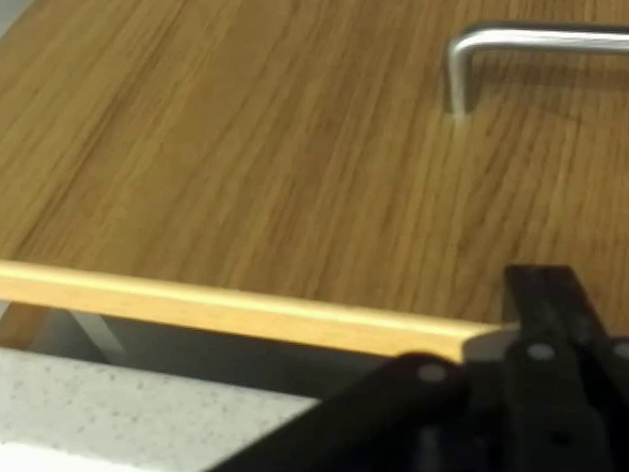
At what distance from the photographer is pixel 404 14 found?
0.247 meters

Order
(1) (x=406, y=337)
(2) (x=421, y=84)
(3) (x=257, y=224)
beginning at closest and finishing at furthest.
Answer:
(1) (x=406, y=337)
(3) (x=257, y=224)
(2) (x=421, y=84)

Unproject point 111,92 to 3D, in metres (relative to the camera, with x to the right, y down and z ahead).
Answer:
(-0.062, -0.044, 0.247)

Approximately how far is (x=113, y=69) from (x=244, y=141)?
2.36 inches

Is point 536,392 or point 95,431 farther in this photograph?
point 95,431

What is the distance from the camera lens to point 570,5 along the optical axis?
0.239 m

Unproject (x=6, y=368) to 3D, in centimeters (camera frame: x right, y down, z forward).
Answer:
(-9.1, 4.0, 24.5)

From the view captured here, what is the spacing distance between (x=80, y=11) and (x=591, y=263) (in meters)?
0.197

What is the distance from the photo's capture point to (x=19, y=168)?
23.2 cm

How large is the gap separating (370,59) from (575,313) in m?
0.121

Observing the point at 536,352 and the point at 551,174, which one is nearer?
the point at 536,352

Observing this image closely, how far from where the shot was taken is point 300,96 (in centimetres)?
23.1

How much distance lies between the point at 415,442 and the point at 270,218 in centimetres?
9.9

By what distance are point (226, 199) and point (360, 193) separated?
0.117ft

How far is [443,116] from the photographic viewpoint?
215 millimetres

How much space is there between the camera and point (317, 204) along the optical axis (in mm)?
203

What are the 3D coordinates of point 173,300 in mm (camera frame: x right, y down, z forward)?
(-34, 16, 196)

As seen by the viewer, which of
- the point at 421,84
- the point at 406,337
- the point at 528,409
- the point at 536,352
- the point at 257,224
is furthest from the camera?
the point at 421,84

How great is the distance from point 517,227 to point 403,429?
9.1 cm

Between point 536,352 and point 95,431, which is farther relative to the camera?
point 95,431

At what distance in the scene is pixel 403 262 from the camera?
0.186 metres

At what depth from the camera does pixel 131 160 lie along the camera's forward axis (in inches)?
8.88

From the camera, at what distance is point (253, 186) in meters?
0.211
